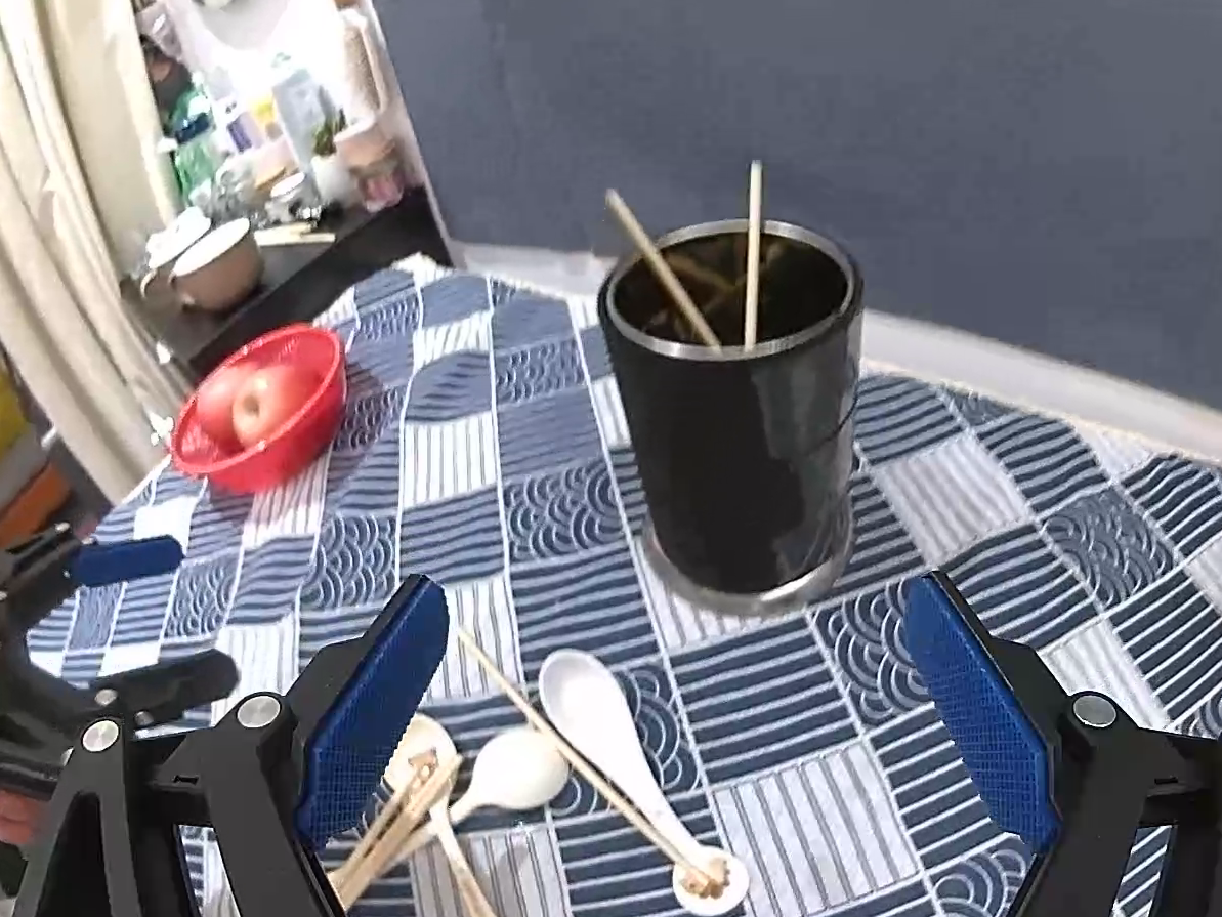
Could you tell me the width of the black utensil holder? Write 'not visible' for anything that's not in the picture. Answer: About 9.2 cm
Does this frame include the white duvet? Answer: Nope
